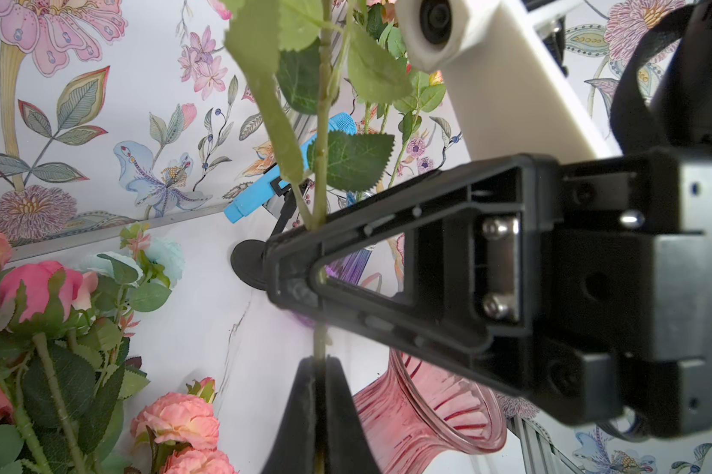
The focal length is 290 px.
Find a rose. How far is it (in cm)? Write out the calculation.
Position in the image: (181, 420)
Opposite edges: (139, 413), (218, 426)
Apparent size = sqrt((218 - 139)**2 + (426 - 413)**2) = 80 px
Real size ~ 6.6 cm
Distance from the camera = focal length * real size / apparent size = 290 * 6.6 / 80 = 23.9 cm
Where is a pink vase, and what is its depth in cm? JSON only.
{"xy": [427, 413], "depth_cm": 18.9}
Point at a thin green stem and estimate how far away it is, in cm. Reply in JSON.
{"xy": [40, 341], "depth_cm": 22.8}
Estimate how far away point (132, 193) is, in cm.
46.0
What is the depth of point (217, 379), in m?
0.348
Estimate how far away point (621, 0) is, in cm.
44.4
